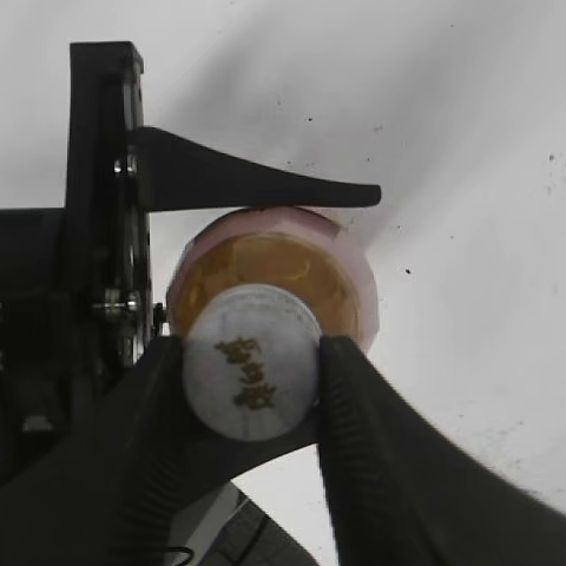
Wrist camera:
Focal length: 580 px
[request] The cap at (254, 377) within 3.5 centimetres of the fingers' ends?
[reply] yes
